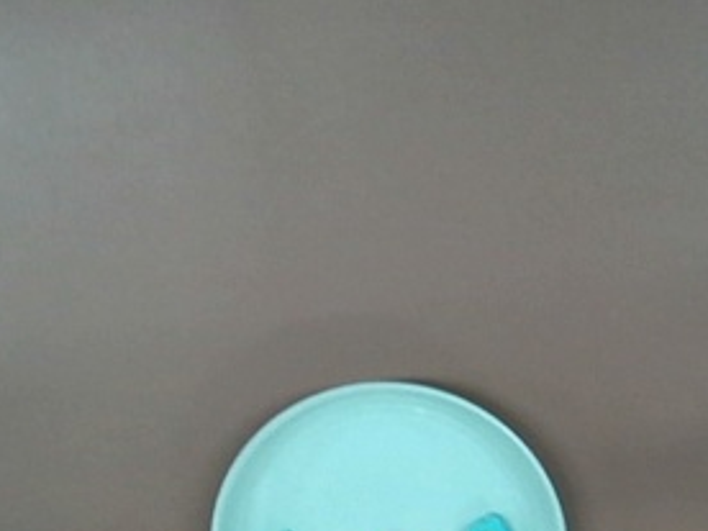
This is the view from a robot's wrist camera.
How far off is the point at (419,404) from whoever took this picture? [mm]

541 millimeters

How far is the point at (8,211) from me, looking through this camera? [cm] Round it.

56 centimeters

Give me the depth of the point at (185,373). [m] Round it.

0.56 meters

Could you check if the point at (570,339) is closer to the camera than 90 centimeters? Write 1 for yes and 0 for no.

1

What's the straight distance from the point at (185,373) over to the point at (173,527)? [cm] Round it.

9 centimeters

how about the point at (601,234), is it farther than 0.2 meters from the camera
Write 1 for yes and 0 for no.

1

